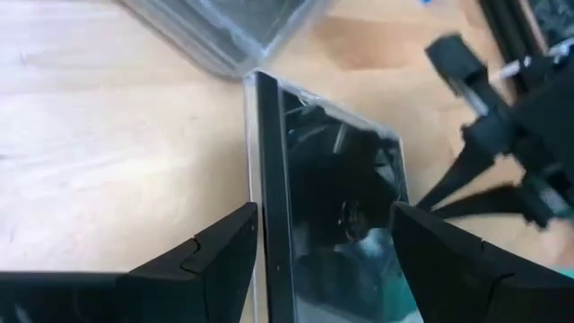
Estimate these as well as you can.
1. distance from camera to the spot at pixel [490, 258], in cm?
6.3 cm
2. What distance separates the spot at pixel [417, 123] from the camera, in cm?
28.1 cm
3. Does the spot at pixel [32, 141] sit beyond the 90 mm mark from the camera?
yes
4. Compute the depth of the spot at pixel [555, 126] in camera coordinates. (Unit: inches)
6.1 in
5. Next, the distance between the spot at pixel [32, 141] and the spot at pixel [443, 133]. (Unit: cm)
32.5 cm
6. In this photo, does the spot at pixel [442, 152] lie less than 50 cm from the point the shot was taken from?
yes
